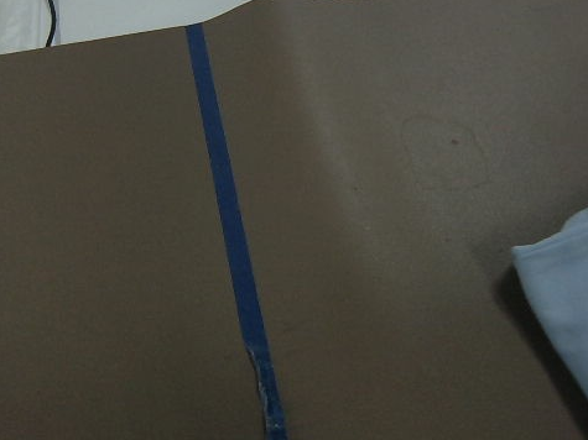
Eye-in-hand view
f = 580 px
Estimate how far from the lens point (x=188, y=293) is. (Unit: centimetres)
Looks like 26.1 centimetres.

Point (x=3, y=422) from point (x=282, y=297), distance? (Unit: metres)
The distance is about 0.124 metres.

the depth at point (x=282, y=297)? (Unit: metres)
It's roughly 0.259 metres from the lens.

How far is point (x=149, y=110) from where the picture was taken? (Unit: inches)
12.2 inches or so.

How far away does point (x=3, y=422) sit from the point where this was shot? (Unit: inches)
Around 9.3 inches.

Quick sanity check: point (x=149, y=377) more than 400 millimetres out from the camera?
no

